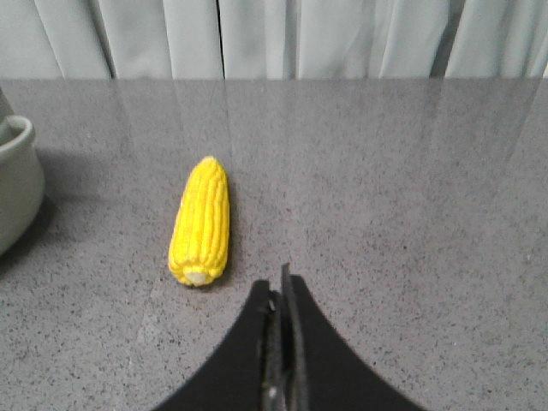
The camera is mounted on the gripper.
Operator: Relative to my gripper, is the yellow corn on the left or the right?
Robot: Left
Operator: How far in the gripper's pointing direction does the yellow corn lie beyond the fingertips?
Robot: Approx. 222 mm
